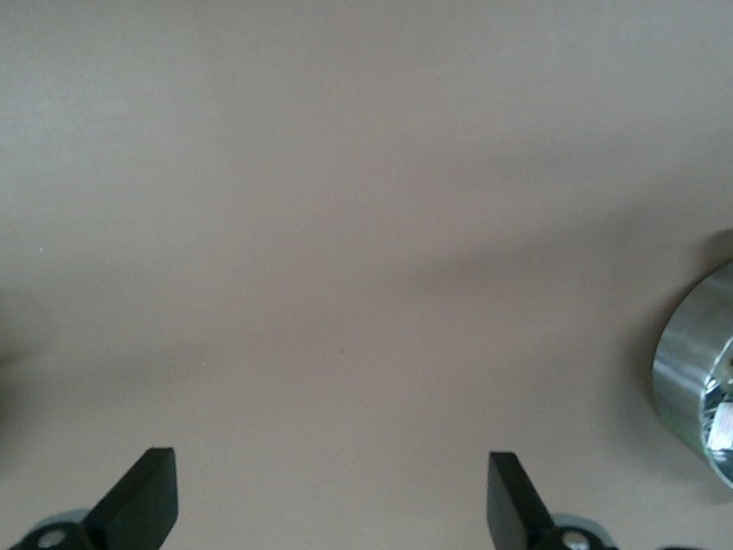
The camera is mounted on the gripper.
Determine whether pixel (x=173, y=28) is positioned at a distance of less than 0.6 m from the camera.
yes

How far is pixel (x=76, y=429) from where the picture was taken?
51.9 cm

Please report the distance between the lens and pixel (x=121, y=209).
46.3 cm

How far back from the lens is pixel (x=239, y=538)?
56.9 cm

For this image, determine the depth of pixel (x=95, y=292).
48.2 cm

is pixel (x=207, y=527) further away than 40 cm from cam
yes

